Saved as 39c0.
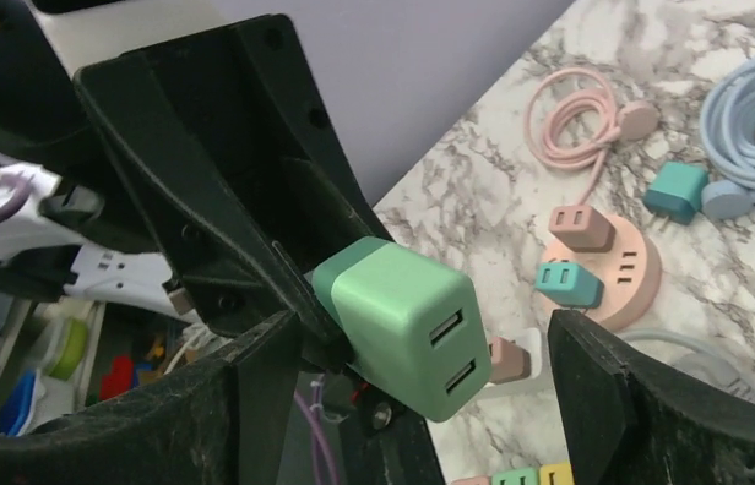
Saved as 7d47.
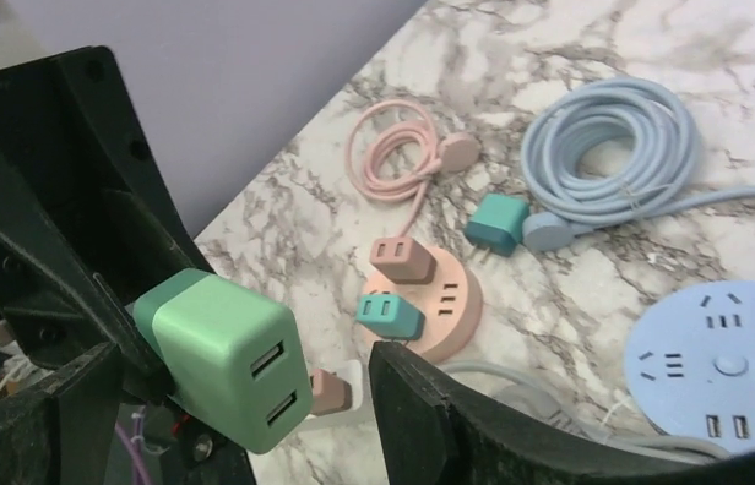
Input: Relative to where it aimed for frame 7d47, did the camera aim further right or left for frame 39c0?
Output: left
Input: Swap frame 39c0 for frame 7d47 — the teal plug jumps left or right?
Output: left
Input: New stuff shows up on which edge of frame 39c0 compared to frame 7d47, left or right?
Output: left
